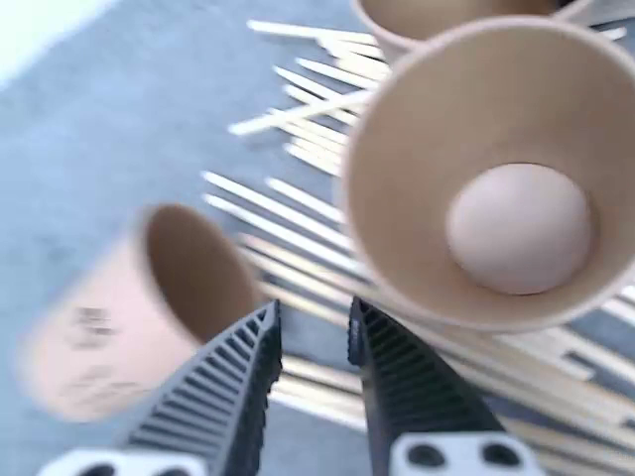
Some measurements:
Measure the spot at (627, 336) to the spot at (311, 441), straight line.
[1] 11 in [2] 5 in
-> 2
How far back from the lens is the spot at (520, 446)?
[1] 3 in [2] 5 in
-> 1
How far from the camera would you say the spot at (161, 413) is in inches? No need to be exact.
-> 3 in
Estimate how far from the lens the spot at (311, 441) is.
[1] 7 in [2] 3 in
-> 1
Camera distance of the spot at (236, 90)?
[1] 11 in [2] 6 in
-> 1
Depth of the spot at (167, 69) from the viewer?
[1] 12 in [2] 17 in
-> 1
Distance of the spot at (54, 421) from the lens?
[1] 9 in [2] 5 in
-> 1
